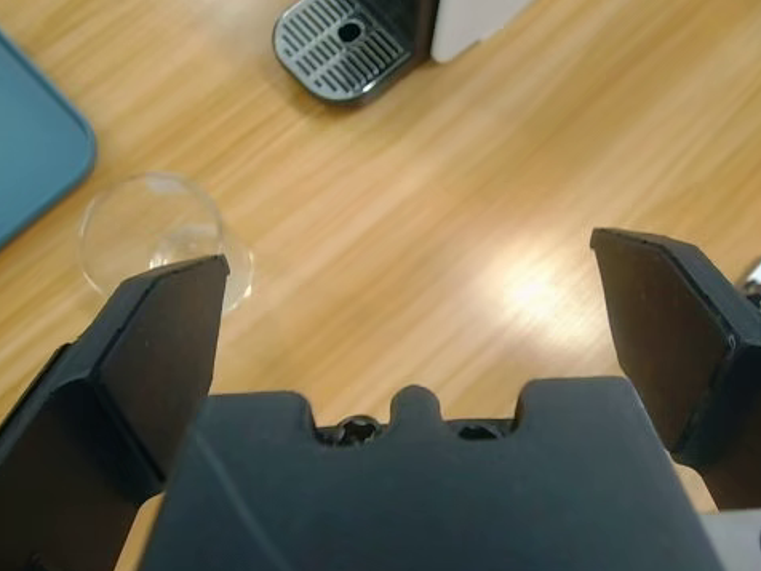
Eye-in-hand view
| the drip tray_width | 8.3 cm |
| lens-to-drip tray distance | 32.9 cm |
